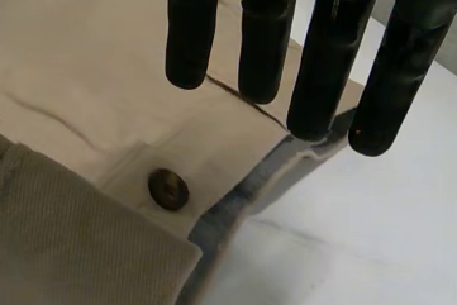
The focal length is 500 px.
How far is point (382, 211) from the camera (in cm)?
29.9
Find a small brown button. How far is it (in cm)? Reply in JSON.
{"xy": [169, 190], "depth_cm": 20.9}
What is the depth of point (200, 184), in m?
0.23
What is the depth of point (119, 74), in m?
0.26
